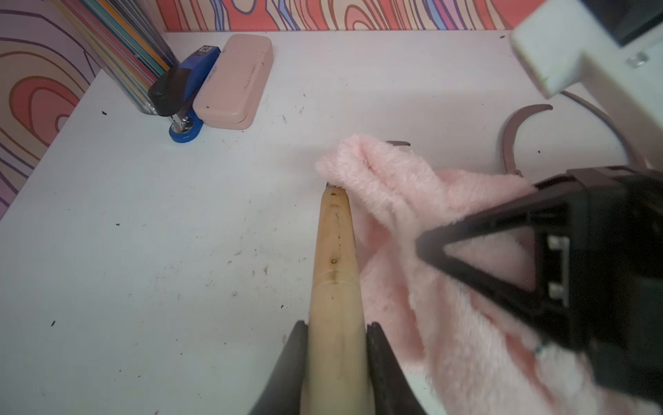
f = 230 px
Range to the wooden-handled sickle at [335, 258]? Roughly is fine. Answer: approximately 0.11 m
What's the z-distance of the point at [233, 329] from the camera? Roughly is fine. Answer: approximately 0.21 m
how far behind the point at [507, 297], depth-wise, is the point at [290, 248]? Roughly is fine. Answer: approximately 0.13 m
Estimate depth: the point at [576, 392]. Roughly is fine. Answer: approximately 0.10 m
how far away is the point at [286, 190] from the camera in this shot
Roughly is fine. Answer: approximately 0.28 m
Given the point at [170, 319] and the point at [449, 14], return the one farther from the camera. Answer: the point at [449, 14]
